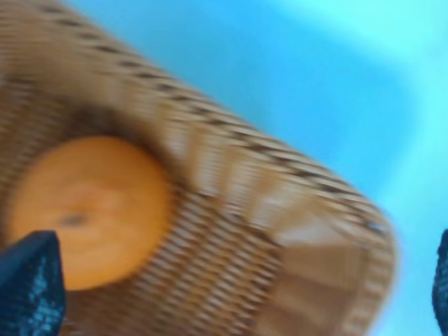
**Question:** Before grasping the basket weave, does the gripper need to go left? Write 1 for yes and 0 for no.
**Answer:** 0

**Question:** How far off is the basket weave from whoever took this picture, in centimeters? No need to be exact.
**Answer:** 33

